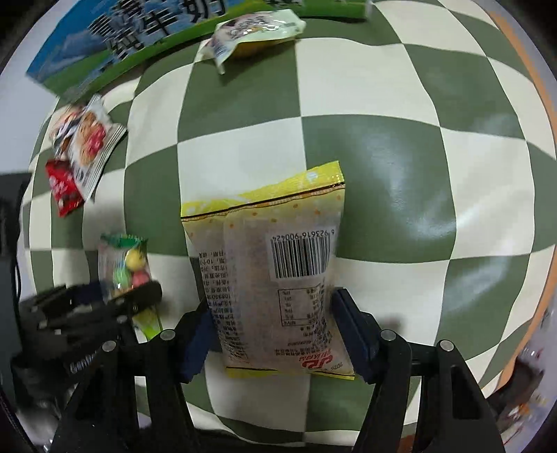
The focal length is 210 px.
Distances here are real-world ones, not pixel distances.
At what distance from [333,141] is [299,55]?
0.264ft

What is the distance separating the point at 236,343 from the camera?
0.105m

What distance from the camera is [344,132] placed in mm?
110

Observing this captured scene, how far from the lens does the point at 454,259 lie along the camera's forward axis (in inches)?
3.89

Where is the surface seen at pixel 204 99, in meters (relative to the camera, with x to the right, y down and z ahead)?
(-0.053, -0.100, 0.129)

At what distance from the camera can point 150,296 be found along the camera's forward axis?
132mm

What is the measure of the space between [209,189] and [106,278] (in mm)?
122

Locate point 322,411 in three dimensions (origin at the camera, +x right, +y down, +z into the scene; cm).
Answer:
(3.6, 13.8, 12.5)

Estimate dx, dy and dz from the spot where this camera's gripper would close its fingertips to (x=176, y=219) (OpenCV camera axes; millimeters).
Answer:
(-70, -49, 8)

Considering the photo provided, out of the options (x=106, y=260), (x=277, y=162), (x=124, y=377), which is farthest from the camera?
(x=106, y=260)

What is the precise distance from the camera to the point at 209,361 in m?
0.143

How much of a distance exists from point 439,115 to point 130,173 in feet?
0.794

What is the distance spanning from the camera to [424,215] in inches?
4.00

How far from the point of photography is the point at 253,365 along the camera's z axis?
10.9 cm

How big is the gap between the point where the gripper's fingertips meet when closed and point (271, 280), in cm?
3.9

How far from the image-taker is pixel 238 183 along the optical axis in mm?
125

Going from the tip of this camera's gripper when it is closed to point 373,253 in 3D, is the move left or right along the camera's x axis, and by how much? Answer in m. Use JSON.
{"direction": "right", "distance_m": 0.052}

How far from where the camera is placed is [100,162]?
0.548 feet

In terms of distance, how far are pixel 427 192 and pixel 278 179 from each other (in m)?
0.089

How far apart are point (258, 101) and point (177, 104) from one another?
0.237ft

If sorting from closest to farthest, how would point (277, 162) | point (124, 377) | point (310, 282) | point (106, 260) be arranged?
1. point (124, 377)
2. point (310, 282)
3. point (277, 162)
4. point (106, 260)

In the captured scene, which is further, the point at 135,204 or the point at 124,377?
the point at 135,204

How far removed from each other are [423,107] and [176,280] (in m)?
0.209

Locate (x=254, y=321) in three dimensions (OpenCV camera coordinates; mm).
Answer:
(-11, 41, 99)

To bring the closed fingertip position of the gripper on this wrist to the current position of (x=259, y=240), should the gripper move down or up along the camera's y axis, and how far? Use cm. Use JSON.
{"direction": "up", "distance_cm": 3.4}

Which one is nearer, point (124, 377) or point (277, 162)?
point (124, 377)

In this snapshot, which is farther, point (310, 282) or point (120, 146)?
point (120, 146)
